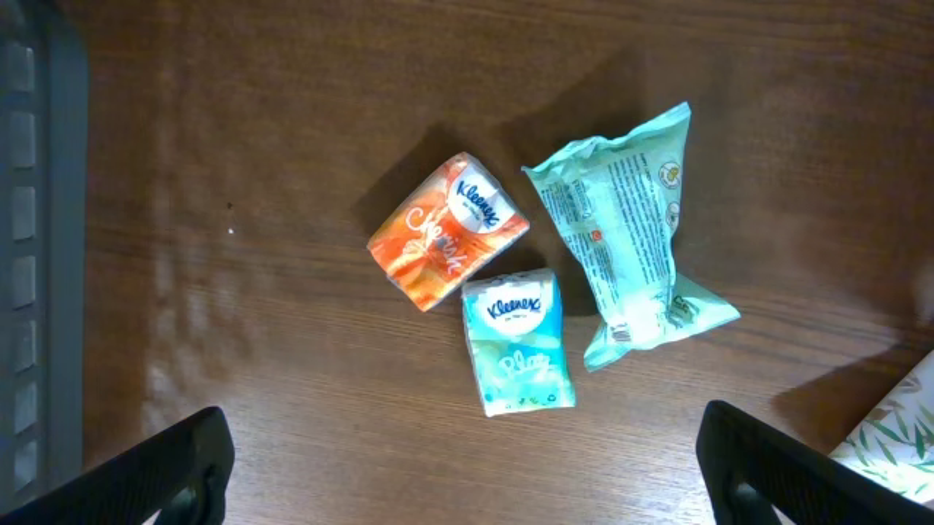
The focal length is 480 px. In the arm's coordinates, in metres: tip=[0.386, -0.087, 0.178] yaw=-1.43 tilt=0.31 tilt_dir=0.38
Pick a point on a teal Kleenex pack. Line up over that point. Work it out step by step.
Teal Kleenex pack: at (511, 301)
Spot straight below the gripper: (489, 278)
Offset right in the image ≈ 0.012 m
Offset up in the image ≈ -0.011 m
Image right, in the arm's axes = (cos(yaw), sin(yaw)) = (cos(-1.43), sin(-1.43)) = (0.140, -0.990)
Image up, in the arm's axes = (-sin(yaw), cos(yaw)) = (0.990, 0.140)
Move = offset right × image right + offset up × image up = 0.012 × (0.140, -0.990) + (-0.011) × (0.990, 0.140) = (-0.009, -0.013) m
Goal = tip + move = (0.386, -0.087) + (-0.009, -0.013) = (0.377, -0.100) m
Distance to move = √((-0.009)² + (-0.013)²) = 0.016 m
Lined up already (within 0.02 m)? 0.016 < 0.02, so yes
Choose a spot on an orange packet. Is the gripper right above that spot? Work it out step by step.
Orange packet: at (456, 223)
Spot straight below the gripper: (489, 278)
Offset right in the image ≈ -0.018 m
Offset up in the image ≈ 0.030 m
Image right, in the arm's axes = (cos(yaw), sin(yaw)) = (cos(-1.43), sin(-1.43)) = (0.140, -0.990)
Image up, in the arm's axes = (-sin(yaw), cos(yaw)) = (0.990, 0.140)
Move = offset right × image right + offset up × image up = -0.018 × (0.140, -0.990) + 0.030 × (0.990, 0.140) = (0.027, 0.022) m
Goal = tip + move = (0.386, -0.087) + (0.027, 0.022) = (0.413, -0.065) m
Distance to move = √(0.027² + 0.022²) = 0.035 m
Lined up (within 0.02 m)? 0.035 ≥ 0.02, so no
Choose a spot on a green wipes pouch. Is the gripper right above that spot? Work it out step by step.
Green wipes pouch: at (607, 183)
Spot straight below the gripper: (489, 278)
Offset right in the image ≈ 0.055 m
Offset up in the image ≈ 0.051 m
Image right, in the arm's axes = (cos(yaw), sin(yaw)) = (cos(-1.43), sin(-1.43)) = (0.140, -0.990)
Image up, in the arm's axes = (-sin(yaw), cos(yaw)) = (0.990, 0.140)
Move = offset right × image right + offset up × image up = 0.055 × (0.140, -0.990) + 0.051 × (0.990, 0.140) = (0.058, -0.047) m
Goal = tip + move = (0.386, -0.087) + (0.058, -0.047) = (0.444, -0.134) m
Distance to move = √(0.058² + (-0.047)²) = 0.075 m
Lined up (within 0.02 m)? 0.075 ≥ 0.02, so no
